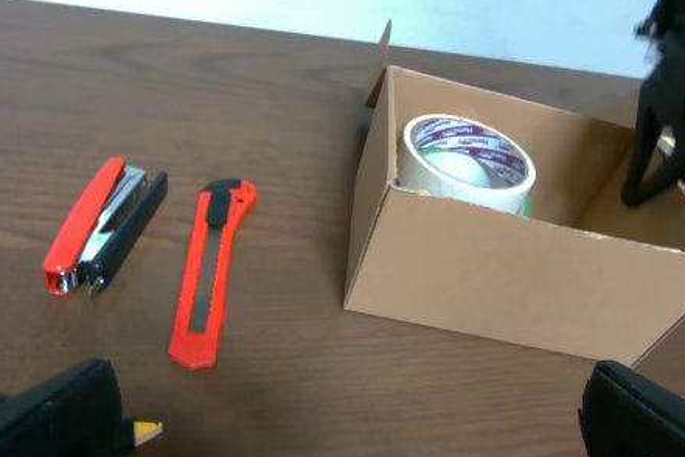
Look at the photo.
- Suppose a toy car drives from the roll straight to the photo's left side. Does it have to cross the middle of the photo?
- yes
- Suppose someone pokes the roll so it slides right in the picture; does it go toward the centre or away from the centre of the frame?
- away from the centre
